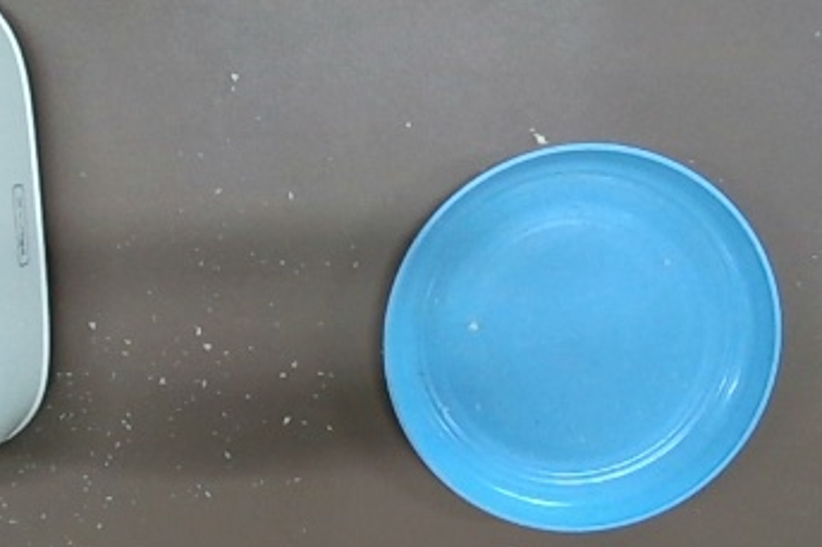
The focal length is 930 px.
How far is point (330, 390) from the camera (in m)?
0.484
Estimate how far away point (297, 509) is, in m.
0.493
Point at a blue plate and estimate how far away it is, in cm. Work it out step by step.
Position in the image: (581, 333)
Endpoints: (385, 337), (780, 337)
Size in pixels = 780 - 385 = 395 px
True size ≈ 19.9 cm
Depth = focal length × true size / size in pixels = 930 × 19.9 / 395 = 46.9 cm
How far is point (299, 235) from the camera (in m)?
0.470
